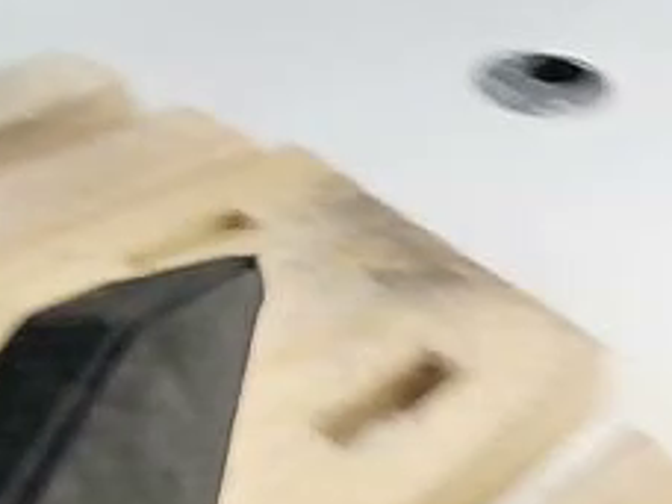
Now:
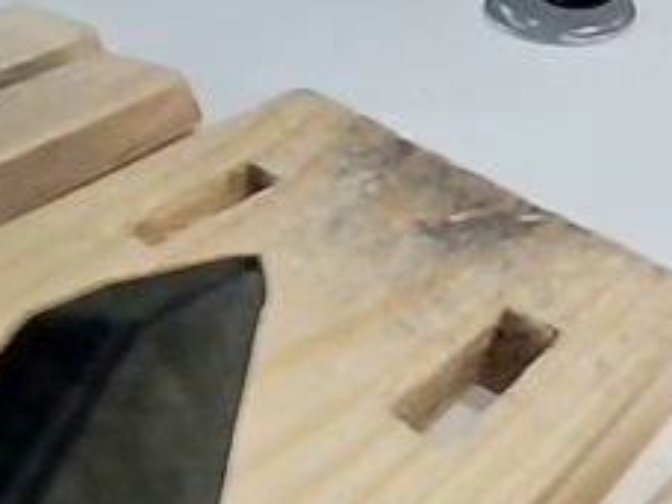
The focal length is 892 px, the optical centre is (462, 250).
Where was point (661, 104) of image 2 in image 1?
[618, 178]
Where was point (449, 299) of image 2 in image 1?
[381, 335]
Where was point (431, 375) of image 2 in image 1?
[354, 399]
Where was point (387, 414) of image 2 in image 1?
[309, 426]
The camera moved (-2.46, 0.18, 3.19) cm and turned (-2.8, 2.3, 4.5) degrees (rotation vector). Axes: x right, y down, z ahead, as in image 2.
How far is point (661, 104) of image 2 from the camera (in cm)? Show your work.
Same point in image 1: (618, 178)
Lens distortion: small
Corrected for the turn = (618, 178) rotated by (2.8, -2.3, -4.5) degrees = (574, 124)
Parallax in x = 574 - 661 = -87 px
Pixels from centre = 574 - 462 = 112 px
Depth = (focal length * move right - pixels from centre * move ahead) / parallax = (892 * (-2.46) - 112 * 3.19) / (-87) = (-2194.32 - 357.28) / (-87) = -2551.6 / (-87) = 29.3 cm
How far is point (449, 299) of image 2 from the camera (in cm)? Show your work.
Same point in image 1: (381, 335)
Lens distortion: small
Corrected for the turn = (381, 335) rotated by (2.8, -2.3, -4.5) degrees = (350, 299)
Parallax in x = 350 - 449 = -99 px
Pixels from centre = 350 - 462 = -112 px
Depth = (focal length * move right - pixels from centre * move ahead) / parallax = (892 * (-2.46) - (-112) * 3.19) / (-99) = (-2194.32 - (-357.28)) / (-99) = -1837.04 / (-99) = 18.6 cm
